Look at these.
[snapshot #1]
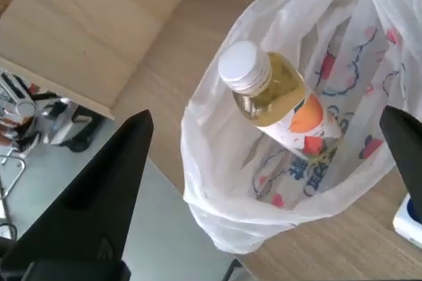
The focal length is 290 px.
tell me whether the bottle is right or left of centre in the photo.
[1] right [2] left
1

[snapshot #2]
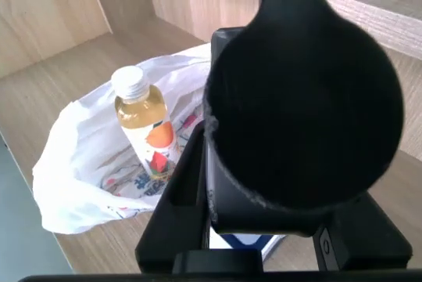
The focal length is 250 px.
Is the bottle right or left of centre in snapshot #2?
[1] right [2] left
2

